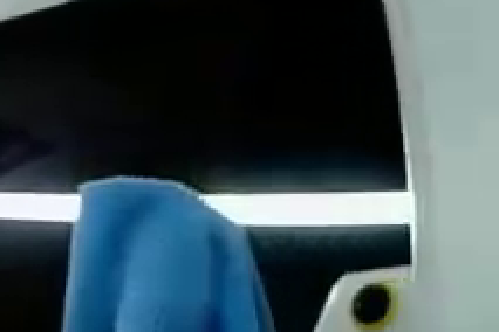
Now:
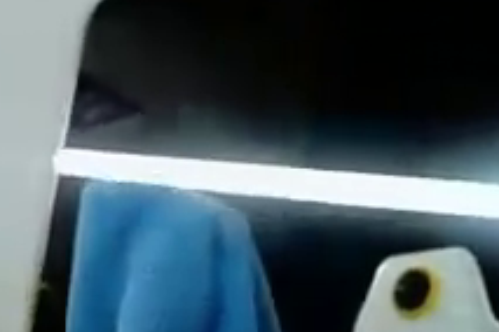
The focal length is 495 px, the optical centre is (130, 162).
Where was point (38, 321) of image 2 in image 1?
out of view
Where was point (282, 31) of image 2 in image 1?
out of view
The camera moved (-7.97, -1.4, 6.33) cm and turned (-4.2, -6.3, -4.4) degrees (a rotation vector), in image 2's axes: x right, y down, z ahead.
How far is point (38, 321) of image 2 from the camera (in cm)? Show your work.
Same point in image 1: out of view, so can't triangulate
Depth by eye ~ 16.5 cm
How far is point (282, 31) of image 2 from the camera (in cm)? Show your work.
Same point in image 1: out of view, so can't triangulate
Depth by eye ~ 14.2 cm
